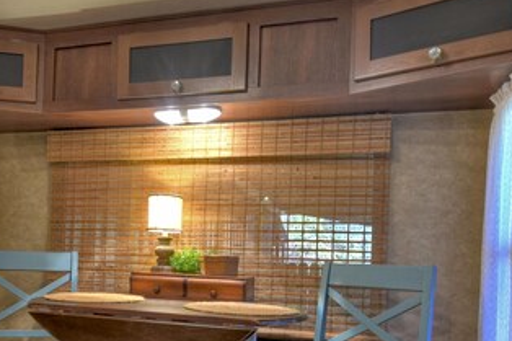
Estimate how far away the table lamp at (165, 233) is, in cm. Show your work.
Endpoints: (165, 194), (165, 270)
True size ≈ 35.2 cm
Apparent size = 270 − 194 = 76 px
Focal length ≈ 510 px
Distance = focal length × true size ÷ apparent size = 510 × 35.2 ÷ 76 = 236.2 cm
